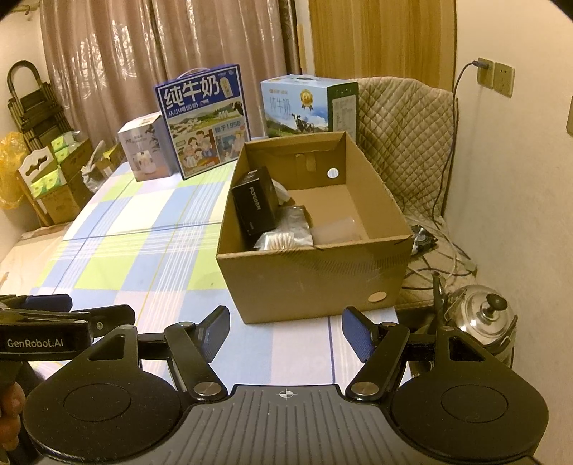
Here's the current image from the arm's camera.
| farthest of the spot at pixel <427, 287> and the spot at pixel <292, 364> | the spot at pixel <427, 287> |
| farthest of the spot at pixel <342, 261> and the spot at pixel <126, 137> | the spot at pixel <126, 137> |
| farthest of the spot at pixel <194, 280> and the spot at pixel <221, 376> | the spot at pixel <194, 280> |
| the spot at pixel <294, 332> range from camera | 0.341m |
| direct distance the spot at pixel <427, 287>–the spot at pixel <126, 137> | 0.986m |
